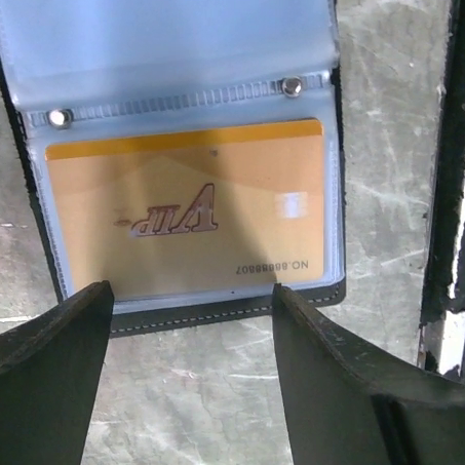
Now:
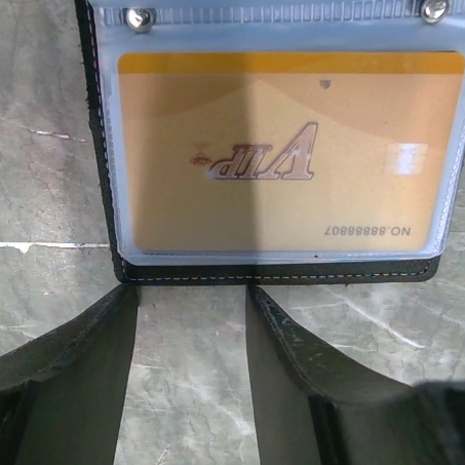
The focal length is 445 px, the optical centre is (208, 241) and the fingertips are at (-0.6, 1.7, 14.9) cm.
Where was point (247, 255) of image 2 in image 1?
[177, 297]
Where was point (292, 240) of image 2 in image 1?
[211, 281]
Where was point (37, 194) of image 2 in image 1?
out of view
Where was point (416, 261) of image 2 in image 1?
[321, 288]
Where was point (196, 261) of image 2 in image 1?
[136, 308]
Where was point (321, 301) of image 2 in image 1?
[251, 338]
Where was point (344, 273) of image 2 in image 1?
[262, 307]
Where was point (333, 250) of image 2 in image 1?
[247, 287]
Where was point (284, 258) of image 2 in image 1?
[209, 297]
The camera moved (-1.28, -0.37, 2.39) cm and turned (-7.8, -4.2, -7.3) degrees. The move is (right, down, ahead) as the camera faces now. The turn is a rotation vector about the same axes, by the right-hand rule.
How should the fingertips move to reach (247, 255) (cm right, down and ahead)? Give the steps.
Same point in image 1: (177, 297)
Lens distortion: small
Without the rotation = (177, 297) rotated by (7.8, 4.2, 7.3) degrees = (207, 234)
Shift in x = 207 - 247 = -40 px
Pixels from centre = 207 - 208 = -1 px
Depth = (focal length · move right - pixels from centre · move ahead) / shift = (445 · (-1.28) - (-1) · 2.39) / (-40) = (-569.6 - (-2.39)) / (-40) = -567.21 / (-40) = 14.2 cm
Right of the camera = (x - centre x) · depth / focal length = (247 - 208) · 14.2 / 445 = 1.2 cm
Down from the camera = (y - centre y) · depth / focal length = (255 - 241) · 14.2 / 445 = 0.4 cm
Offset = (right, down, depth) - fingertips = (1.2, 0.4, 14.2) - (-0.6, 1.7, 14.9) = (1.8, -1.3, -0.7) cm
Would closing now pinch that exact spot? maybe
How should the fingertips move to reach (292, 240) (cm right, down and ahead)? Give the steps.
Same point in image 1: (211, 281)
Lens distortion: small
Without the rotation = (211, 281) rotated by (7.8, 4.2, 7.3) degrees = (242, 223)
Shift in x = 242 - 292 = -50 px
Pixels from centre = 242 - 208 = 34 px
Depth = (focal length · move right - pixels from centre · move ahead) / shift = (445 · (-1.28) - 34 · 2.39) / (-50) = (-569.6 - 81.26) / (-50) = -650.86 / (-50) = 13.0 cm
Right of the camera = (x - centre x) · depth / focal length = (292 - 208) · 13.0 / 445 = 2.5 cm
Down from the camera = (y - centre y) · depth / focal length = (240 - 241) · 13.0 / 445 = 0.0 cm
Offset = (right, down, depth) - fingertips = (2.5, 0.0, 13.0) - (-0.6, 1.7, 14.9) = (3.1, -1.7, -1.9) cm
Would closing now pinch that exact spot? no
